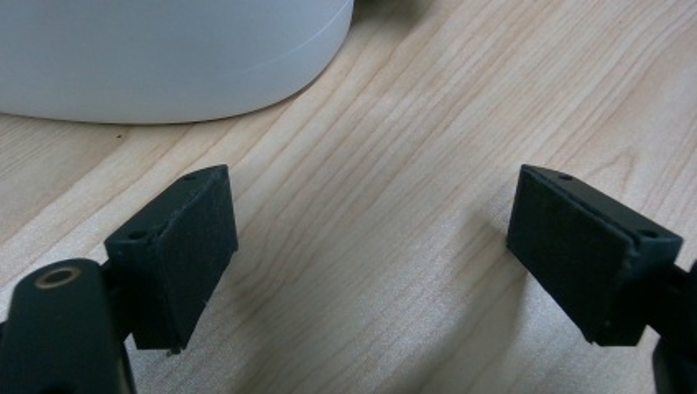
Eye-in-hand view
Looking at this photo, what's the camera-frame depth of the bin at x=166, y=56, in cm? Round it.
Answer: 9
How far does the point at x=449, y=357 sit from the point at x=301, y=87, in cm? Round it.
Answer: 9
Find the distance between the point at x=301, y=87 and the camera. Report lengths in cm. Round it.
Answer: 12
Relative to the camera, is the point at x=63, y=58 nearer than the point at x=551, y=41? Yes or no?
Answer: yes
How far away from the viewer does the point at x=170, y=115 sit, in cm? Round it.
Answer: 11
